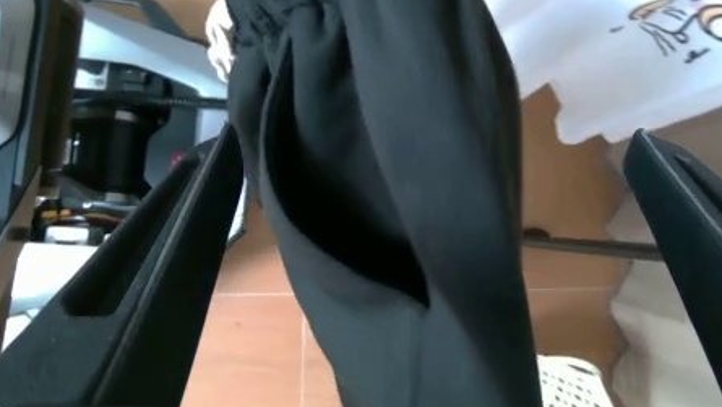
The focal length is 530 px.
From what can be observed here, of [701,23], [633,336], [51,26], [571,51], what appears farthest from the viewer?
[633,336]

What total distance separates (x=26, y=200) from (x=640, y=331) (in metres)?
1.36

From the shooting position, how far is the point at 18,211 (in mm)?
368

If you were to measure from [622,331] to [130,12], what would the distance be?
1.37 metres

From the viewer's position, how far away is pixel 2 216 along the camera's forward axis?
354mm

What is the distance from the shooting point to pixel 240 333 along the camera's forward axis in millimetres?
1231

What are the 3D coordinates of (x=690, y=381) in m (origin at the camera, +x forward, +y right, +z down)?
(1.121, 0.723, 0.392)

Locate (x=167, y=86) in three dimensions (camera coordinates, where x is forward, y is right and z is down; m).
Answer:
(0.953, -0.343, -0.210)

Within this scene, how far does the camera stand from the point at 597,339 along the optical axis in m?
1.35

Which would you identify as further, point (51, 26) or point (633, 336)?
point (633, 336)

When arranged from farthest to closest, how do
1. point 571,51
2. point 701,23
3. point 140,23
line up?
point 140,23
point 571,51
point 701,23

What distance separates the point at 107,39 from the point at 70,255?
369 millimetres

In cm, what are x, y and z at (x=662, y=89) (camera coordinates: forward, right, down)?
(65.0, 39.3, -14.8)

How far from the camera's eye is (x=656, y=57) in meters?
0.66

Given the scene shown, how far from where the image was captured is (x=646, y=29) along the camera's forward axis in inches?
25.79

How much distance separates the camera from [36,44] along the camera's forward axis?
0.36m

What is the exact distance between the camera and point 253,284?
48.53 inches

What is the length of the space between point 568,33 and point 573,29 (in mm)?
13

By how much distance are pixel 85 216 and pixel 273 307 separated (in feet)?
1.48

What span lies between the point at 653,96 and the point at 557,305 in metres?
0.78

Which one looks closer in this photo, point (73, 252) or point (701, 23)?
point (701, 23)

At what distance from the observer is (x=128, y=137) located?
959mm

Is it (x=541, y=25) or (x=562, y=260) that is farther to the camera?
(x=562, y=260)
